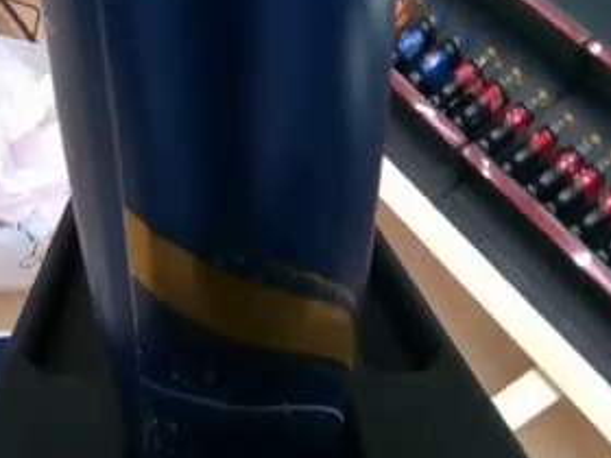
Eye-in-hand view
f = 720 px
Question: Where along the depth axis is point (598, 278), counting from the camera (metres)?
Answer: 1.98 m

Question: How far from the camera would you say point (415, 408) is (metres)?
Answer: 0.08 m

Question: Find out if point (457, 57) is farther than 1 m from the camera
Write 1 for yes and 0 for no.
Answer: 1

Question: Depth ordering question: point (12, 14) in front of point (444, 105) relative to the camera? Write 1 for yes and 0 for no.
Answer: 1

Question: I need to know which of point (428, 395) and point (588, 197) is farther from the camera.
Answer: point (588, 197)

